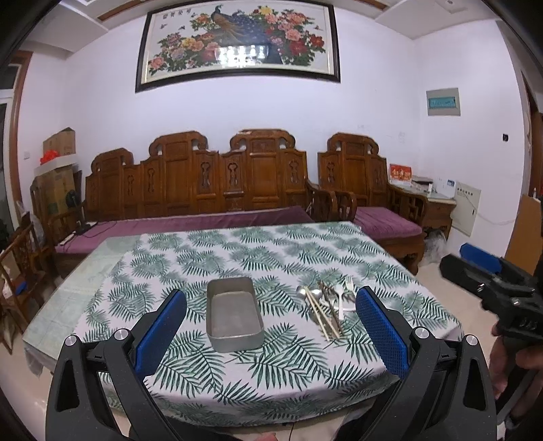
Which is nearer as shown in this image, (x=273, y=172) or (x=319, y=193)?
(x=319, y=193)

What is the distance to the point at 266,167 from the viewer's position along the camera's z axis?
1620 millimetres

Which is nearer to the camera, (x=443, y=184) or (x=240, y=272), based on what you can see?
(x=240, y=272)

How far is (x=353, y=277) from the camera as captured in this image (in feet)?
2.088

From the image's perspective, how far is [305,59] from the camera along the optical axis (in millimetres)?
1335

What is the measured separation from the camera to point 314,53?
131.0cm

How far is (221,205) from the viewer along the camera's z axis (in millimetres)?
1613

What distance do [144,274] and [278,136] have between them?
140.8 cm

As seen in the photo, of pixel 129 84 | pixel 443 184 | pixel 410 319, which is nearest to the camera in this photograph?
pixel 410 319

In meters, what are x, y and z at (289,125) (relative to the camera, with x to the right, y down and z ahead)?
(0.152, -0.870, 1.570)

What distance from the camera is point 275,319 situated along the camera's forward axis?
0.488m

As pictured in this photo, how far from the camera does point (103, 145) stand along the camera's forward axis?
54.41 inches

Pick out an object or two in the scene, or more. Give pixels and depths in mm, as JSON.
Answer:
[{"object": "table", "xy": [292, 383], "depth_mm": 318}, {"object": "metal tin", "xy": [234, 314], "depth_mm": 496}]

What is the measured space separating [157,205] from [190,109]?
854 millimetres

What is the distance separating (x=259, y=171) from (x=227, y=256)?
103.0 centimetres

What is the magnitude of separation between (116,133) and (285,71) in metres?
1.611

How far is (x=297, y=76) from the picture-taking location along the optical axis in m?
1.403

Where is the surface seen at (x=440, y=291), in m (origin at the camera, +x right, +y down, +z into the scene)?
(1.298, 0.463, 1.158)
